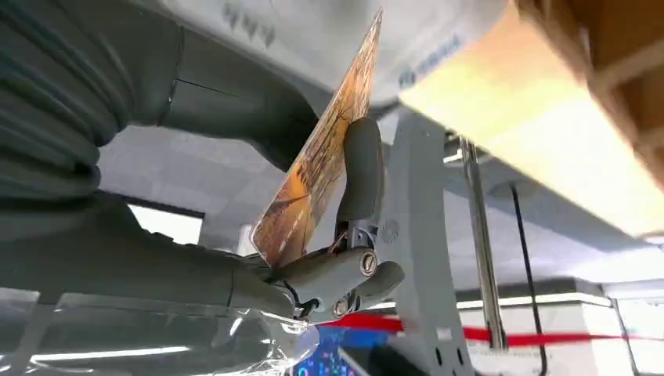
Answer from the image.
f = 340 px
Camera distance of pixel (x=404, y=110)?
about 1.35m
